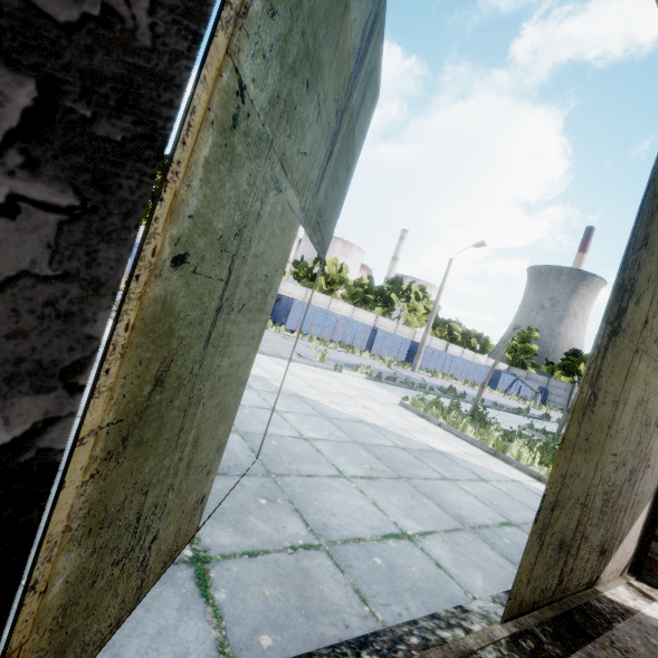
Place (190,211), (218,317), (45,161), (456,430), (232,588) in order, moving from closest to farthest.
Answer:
(45,161) → (190,211) → (218,317) → (232,588) → (456,430)

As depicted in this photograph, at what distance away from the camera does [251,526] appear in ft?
9.03

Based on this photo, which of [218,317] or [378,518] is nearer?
[218,317]

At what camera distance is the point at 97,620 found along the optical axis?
4.41ft

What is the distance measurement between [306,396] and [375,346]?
21.0 meters

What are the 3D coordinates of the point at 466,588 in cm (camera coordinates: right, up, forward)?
(109, -205, 292)

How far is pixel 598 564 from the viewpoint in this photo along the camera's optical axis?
334 cm

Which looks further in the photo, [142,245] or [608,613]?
[608,613]

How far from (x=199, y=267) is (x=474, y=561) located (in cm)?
364

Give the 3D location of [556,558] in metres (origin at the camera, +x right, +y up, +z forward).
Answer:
(1.71, -1.71, 2.75)

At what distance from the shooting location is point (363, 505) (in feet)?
12.1

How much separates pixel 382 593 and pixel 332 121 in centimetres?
314

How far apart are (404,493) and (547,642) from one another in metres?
1.97

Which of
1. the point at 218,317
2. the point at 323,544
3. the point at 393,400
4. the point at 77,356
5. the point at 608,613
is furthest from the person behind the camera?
the point at 393,400

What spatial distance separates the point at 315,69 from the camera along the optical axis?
63.2 inches

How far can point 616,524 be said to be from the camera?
11.1ft

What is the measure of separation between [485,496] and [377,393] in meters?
5.90

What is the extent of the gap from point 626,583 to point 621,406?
7.38 ft

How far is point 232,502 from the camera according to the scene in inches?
117

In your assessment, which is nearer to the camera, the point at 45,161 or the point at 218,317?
the point at 45,161

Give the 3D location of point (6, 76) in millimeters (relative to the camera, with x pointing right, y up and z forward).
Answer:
(-450, 352, 482)

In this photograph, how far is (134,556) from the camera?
148cm

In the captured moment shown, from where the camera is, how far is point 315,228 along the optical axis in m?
2.70
